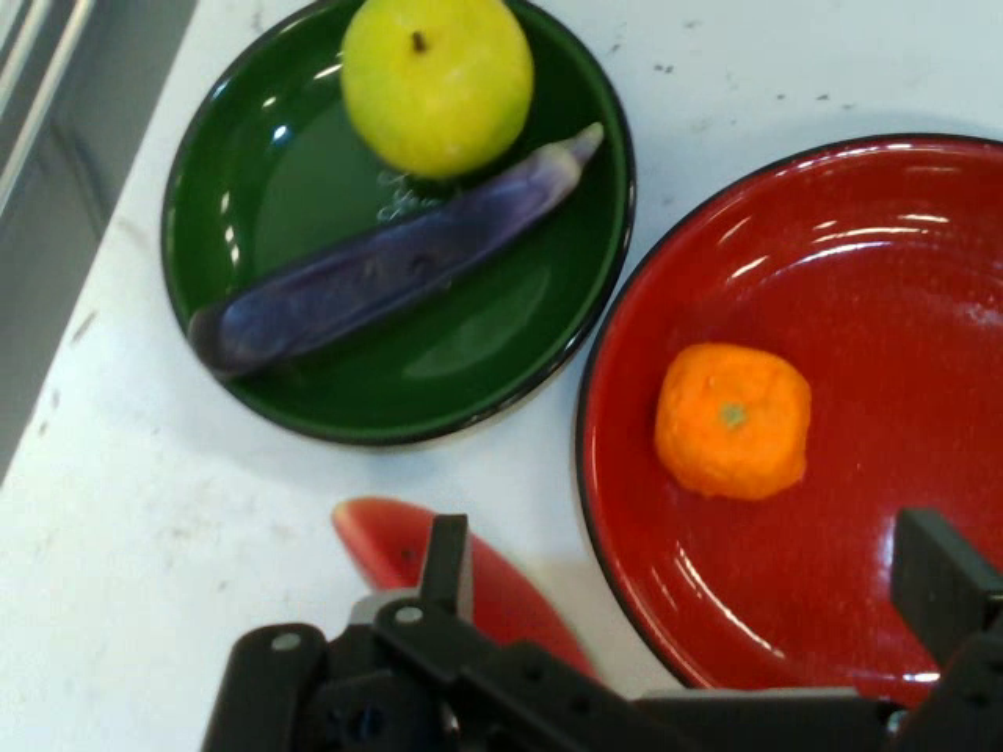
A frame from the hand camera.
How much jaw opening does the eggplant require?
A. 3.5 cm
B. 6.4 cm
A
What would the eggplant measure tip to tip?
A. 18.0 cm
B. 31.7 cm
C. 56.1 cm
A
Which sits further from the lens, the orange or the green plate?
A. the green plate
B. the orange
A
